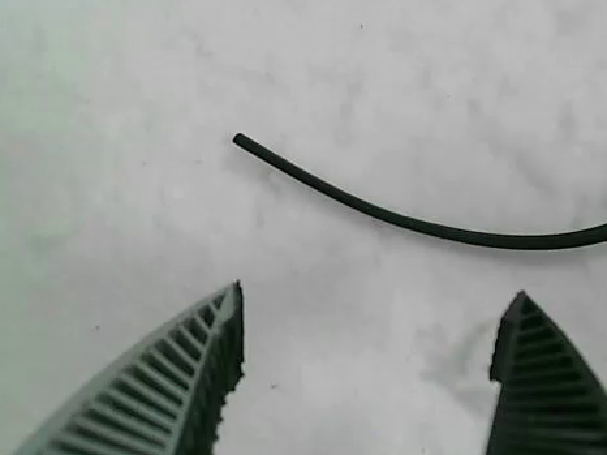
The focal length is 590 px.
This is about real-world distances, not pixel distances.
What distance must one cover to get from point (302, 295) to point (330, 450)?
0.043 metres

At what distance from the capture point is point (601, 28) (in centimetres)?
17.9

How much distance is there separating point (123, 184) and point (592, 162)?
0.468 feet

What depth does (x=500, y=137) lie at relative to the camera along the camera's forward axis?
0.581 ft

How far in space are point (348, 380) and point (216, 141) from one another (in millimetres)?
84

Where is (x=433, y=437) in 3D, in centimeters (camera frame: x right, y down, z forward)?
(3.5, 5.7, 16.6)

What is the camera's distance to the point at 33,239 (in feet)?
0.623

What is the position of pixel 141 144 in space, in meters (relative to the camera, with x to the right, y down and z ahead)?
(-0.053, -0.027, 0.191)

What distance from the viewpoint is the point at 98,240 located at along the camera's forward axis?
0.613 ft

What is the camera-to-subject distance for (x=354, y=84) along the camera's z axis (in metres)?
0.185

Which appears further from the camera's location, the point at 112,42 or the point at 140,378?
the point at 112,42

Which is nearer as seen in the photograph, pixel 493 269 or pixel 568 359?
pixel 568 359

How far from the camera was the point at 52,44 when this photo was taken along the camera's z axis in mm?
202

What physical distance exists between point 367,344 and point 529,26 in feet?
0.356

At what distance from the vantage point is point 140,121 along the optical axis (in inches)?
7.57

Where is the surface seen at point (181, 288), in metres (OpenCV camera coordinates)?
(-0.038, 0.019, 0.181)

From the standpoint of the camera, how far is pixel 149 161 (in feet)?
0.621

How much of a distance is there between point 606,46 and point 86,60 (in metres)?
0.167

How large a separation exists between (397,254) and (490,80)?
0.199ft

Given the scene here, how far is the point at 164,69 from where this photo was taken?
194mm
